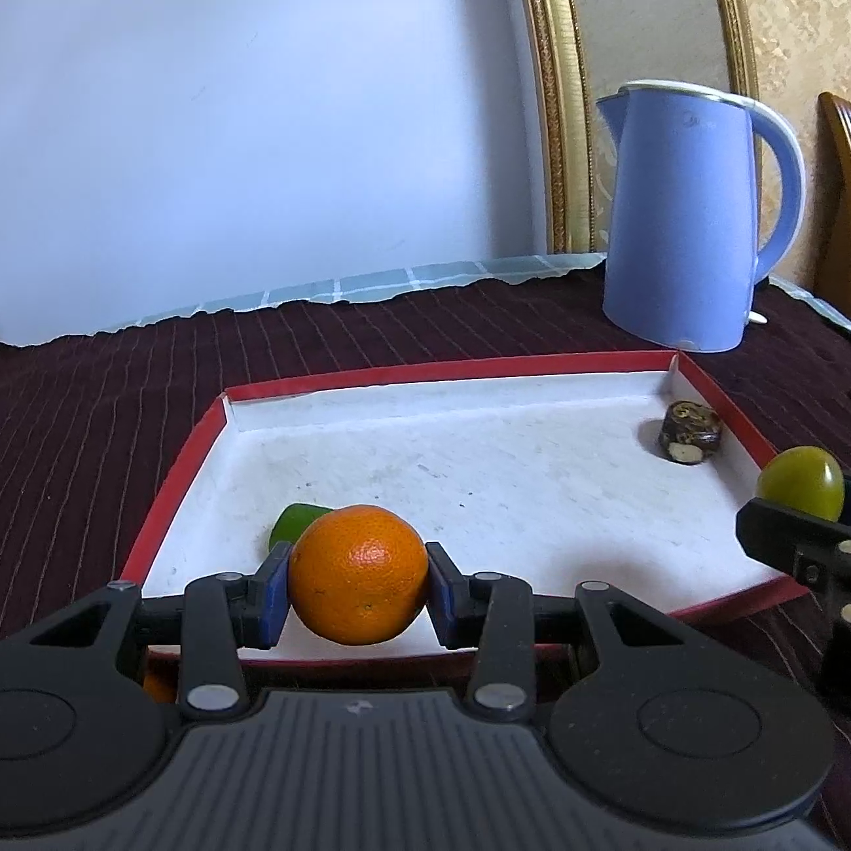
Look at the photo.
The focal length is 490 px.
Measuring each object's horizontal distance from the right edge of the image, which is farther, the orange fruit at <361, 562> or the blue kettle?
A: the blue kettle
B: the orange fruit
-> B
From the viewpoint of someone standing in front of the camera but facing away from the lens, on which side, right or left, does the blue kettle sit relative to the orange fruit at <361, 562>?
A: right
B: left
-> A
